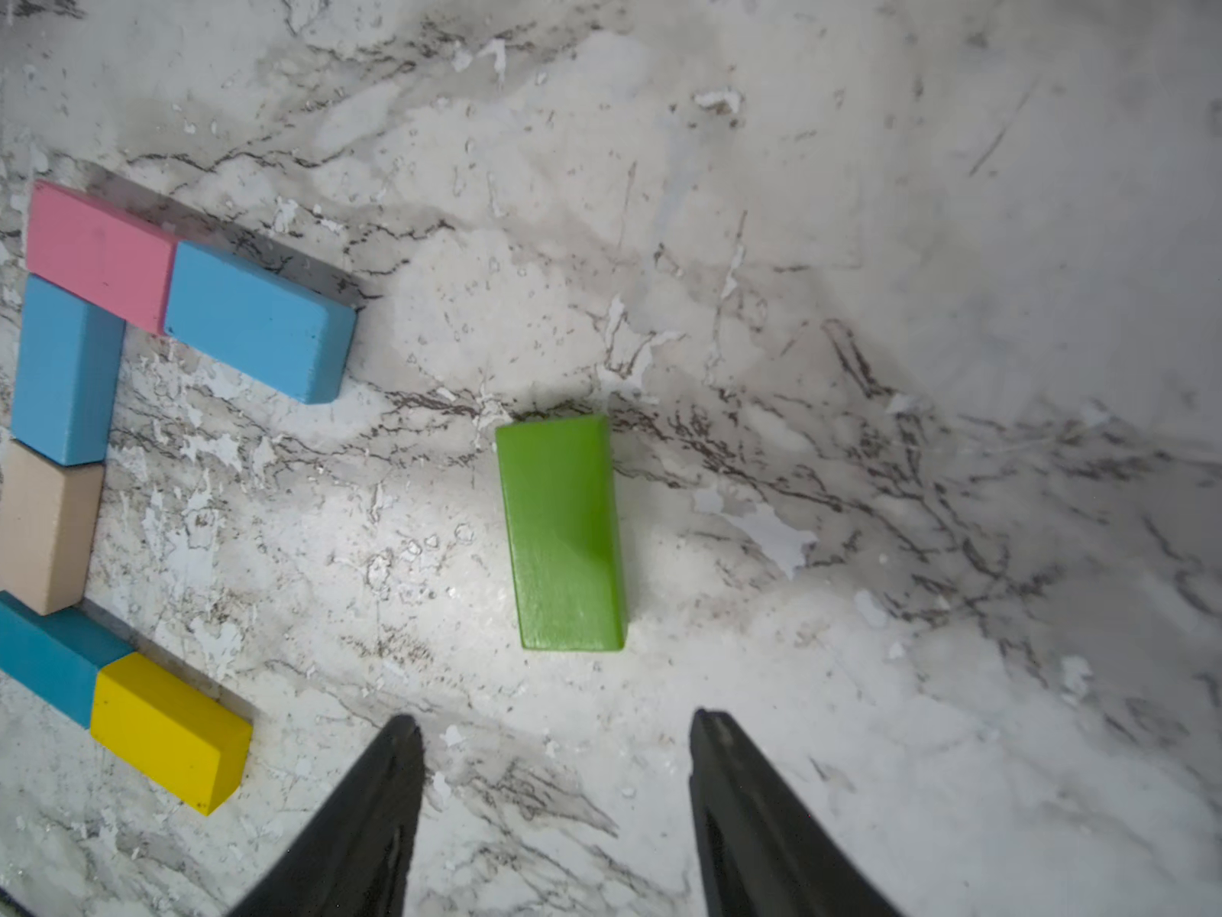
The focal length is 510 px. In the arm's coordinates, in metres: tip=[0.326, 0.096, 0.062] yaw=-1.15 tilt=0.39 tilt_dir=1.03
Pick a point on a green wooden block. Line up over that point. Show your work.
Green wooden block: pixel (564, 530)
Going straight down, the gripper lands at: (588, 628)
Error right in the image: about -0.007 m
Error up in the image: about 0.026 m
Image right, in the arm's axes = (cos(yaw), sin(yaw)) = (cos(-1.15), sin(-1.15)) = (0.408, -0.913)
Image up, in the arm's axes = (-sin(yaw), cos(yaw)) = (0.913, 0.408)
Move = error right * image right + error up * image up = -0.007 * (0.408, -0.913) + 0.026 * (0.913, 0.408) = (0.021, 0.017) m
Goal = tip + move = (0.326, 0.096) + (0.021, 0.017) = (0.347, 0.113) m
Length of the move = sqrt(0.021^2 + 0.017^2) = 0.027 m
Lined up to begin with (within 0.02 m)? 0.027 >= 0.02, so no
